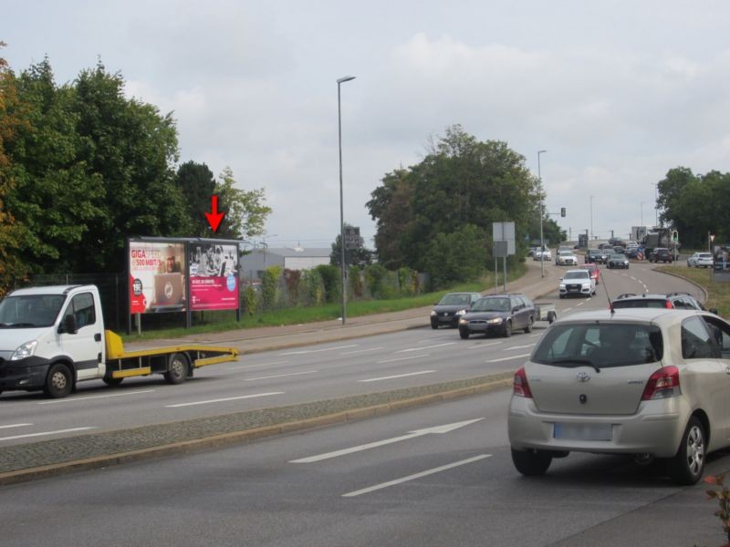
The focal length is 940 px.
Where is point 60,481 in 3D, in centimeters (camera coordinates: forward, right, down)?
(939, -303, 208)

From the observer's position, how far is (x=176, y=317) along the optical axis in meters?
39.3

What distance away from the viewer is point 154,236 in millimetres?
41688

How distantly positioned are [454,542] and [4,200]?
3150 centimetres

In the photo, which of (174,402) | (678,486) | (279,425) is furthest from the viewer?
(174,402)

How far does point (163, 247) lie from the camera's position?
119ft

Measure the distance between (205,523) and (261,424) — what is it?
16.0 feet

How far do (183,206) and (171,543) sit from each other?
3834 cm

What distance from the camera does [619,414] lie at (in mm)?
8391

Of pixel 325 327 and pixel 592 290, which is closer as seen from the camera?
pixel 325 327

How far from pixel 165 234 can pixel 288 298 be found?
7.34 meters

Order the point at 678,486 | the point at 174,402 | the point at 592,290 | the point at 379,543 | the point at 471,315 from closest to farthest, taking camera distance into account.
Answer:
the point at 379,543 → the point at 678,486 → the point at 174,402 → the point at 471,315 → the point at 592,290

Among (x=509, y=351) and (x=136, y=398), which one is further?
(x=509, y=351)

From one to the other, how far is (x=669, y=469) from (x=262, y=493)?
12.0 ft

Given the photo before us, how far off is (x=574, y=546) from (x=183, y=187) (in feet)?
230

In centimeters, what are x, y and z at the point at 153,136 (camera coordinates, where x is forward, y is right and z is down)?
(5353, -1200, -780)

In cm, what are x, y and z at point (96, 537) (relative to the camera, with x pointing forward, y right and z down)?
(712, -203, 200)

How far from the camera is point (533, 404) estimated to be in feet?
29.0

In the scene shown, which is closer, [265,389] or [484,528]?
[484,528]

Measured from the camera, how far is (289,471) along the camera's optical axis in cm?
963

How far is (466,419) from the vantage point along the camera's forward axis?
1316 cm

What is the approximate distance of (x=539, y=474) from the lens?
30.2ft

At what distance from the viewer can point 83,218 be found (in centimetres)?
3781
